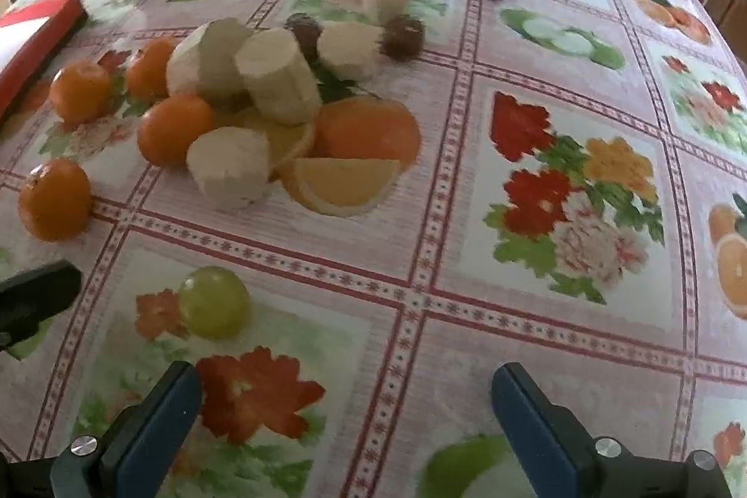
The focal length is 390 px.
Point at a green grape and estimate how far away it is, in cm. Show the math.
Location: (215, 303)
Endpoints: (215, 266), (215, 338)
Size in pixels = 338 - 266 = 72 px
Physical size ≈ 2.2 cm
Distance from the camera = focal length * physical size / size in pixels = 390 * 2.2 / 72 = 11.9 cm
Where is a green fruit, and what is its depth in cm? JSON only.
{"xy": [453, 468], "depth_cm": 10.5}
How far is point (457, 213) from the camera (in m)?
0.14
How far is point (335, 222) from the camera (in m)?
0.14
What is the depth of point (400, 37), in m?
0.16
